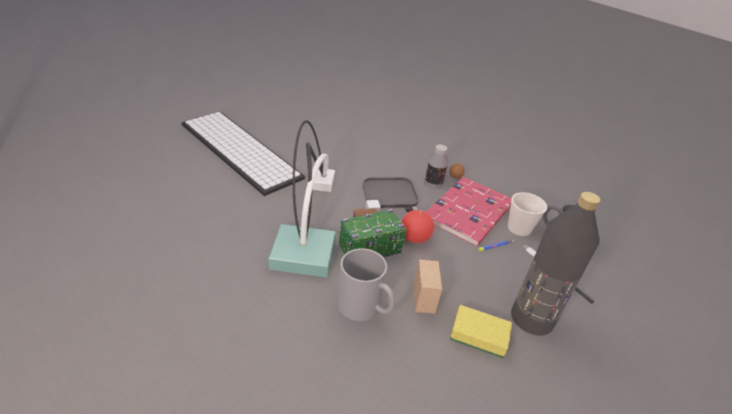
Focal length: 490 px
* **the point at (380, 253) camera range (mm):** 1080
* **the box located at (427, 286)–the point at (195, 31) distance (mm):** 1684
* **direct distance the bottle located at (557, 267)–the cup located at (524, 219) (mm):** 318
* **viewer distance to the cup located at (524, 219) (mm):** 1163
